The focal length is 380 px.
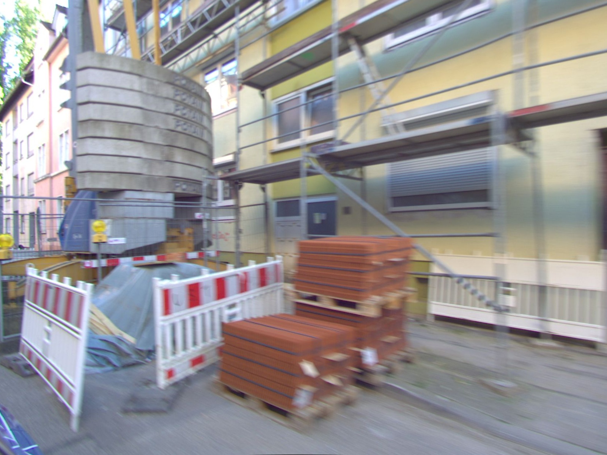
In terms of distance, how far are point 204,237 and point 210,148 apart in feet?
6.06

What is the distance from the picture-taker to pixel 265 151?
28.6ft

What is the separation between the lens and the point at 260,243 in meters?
8.87

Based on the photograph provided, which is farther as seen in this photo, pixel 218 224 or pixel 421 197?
pixel 218 224

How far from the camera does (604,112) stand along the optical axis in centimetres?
374

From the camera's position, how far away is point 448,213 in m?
5.80

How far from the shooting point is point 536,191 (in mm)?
4997

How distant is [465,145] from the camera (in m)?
5.27

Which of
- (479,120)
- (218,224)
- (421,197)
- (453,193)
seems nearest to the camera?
(479,120)

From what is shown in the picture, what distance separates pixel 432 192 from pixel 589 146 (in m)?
2.01

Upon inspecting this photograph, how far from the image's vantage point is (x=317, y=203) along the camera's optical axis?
311 inches

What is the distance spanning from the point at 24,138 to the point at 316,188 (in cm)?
2964

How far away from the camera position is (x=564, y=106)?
354 centimetres

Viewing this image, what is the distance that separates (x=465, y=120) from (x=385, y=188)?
8.27ft

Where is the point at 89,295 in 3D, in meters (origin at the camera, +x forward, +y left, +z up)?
(9.76, 5.56, -1.71)

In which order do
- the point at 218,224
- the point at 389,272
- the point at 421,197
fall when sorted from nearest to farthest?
the point at 389,272 < the point at 421,197 < the point at 218,224

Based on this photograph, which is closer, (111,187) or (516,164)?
(516,164)

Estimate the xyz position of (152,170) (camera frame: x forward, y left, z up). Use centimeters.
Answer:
(665, 267, 98)

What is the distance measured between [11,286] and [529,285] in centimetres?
715

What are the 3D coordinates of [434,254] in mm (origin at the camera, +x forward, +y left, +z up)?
(4009, -1385, -281)

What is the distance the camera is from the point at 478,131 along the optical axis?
178 inches

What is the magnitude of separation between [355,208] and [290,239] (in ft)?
6.56

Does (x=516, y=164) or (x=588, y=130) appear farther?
(x=516, y=164)
